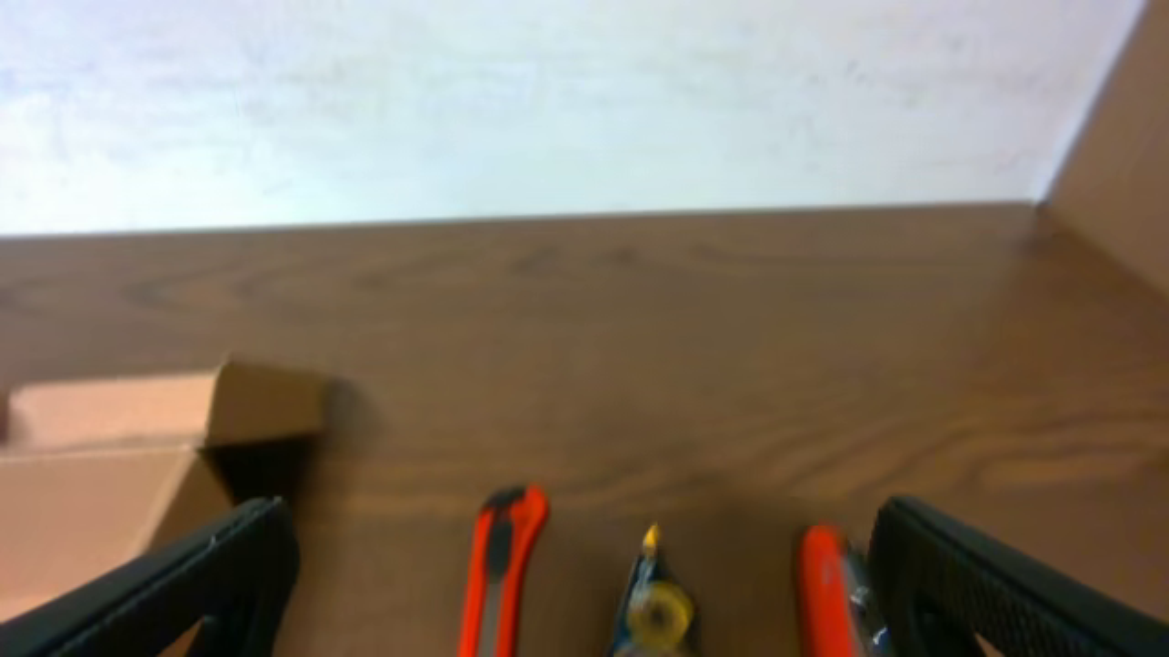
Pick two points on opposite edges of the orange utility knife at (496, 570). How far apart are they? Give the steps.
Real size ≈ 2.9 cm
Edges: (470, 564), (523, 577)
Size in the image = √((523 − 470)² + (577 − 564)²) = 55 px
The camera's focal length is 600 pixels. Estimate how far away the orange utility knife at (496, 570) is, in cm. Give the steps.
Distance from the camera = focal length × real size / size in the image = 600 × 2.9 / 55 = 31.6 cm
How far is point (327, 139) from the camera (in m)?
0.518
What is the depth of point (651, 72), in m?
0.493
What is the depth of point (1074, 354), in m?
0.435
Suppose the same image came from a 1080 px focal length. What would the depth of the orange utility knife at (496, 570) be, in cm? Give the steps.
Distance from the camera = focal length × real size / size in the image = 1080 × 2.9 / 55 = 56.9 cm
